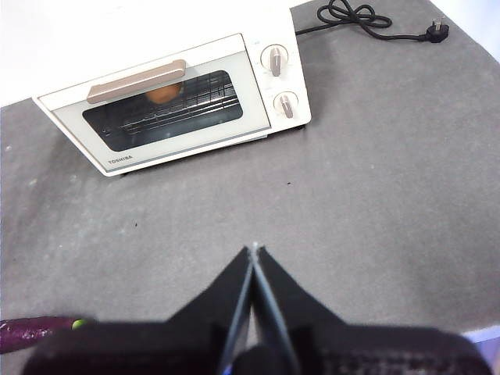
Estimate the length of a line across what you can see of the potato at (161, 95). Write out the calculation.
True span ≈ 4.6 cm
Edge pixels: (149, 99), (180, 90)
Span in pixels = √((180 - 149)² + (99 - 90)²) = 32 px
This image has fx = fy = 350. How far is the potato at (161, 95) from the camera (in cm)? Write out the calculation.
Distance from the camera = focal length · true span / span in pixels = 350 · 4.6 / 32 = 50.3 cm
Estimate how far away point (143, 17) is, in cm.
52.1
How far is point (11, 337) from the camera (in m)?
0.439
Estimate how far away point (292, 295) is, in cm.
9.2
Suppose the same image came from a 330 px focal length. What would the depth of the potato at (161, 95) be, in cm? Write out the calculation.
Distance from the camera = focal length · true span / span in pixels = 330 · 4.6 / 32 = 47.4 cm
